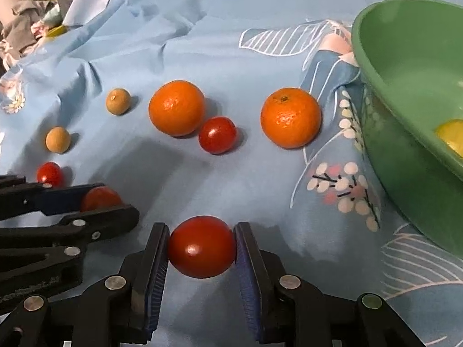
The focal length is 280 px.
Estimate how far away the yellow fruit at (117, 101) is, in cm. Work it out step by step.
True size ~ 2.7 cm
Edge pixels: (108, 111), (127, 92)
Size in pixels = sqrt((127 - 108)**2 + (111 - 92)**2) = 27 px
Depth = focal length * true size / size in pixels = 280 * 2.7 / 27 = 28.0 cm
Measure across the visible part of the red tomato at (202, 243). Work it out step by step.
True size ~ 2.7 cm
Edge pixels: (202, 215), (202, 278)
Size in pixels = 278 - 215 = 63 px
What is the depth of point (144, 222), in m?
0.18
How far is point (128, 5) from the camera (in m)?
0.46
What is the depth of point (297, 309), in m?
0.07
